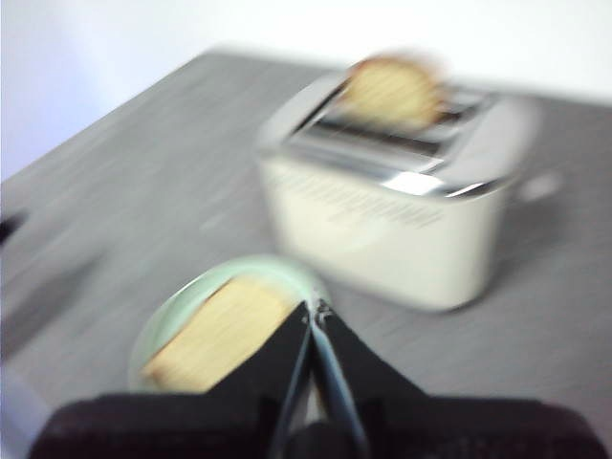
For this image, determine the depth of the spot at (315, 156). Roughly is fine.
Around 16 inches.

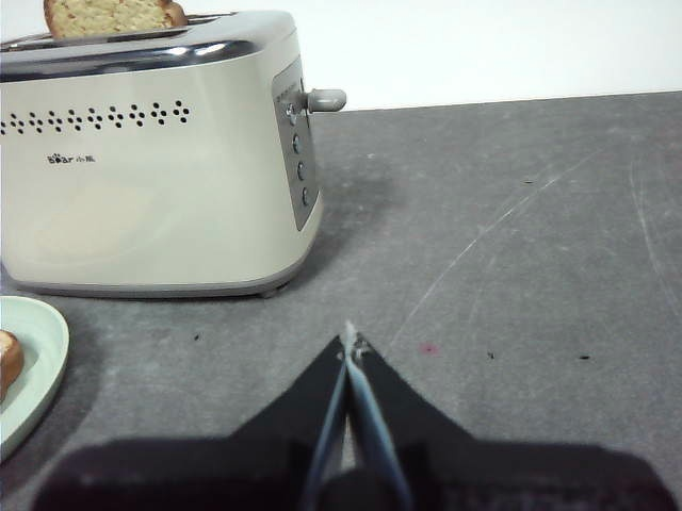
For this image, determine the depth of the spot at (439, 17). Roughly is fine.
Around 27 inches.

